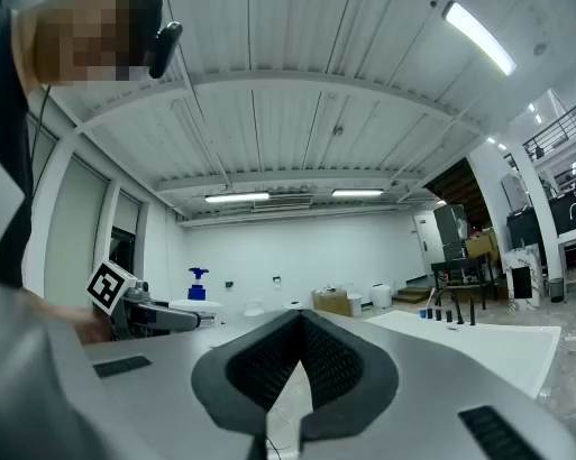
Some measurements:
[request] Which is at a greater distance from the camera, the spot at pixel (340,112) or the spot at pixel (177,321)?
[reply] the spot at pixel (340,112)
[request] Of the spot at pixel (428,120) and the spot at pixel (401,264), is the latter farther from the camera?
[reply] yes
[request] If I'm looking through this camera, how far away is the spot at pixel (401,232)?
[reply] 442 centimetres
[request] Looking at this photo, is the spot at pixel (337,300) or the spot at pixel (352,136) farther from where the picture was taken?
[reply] the spot at pixel (337,300)
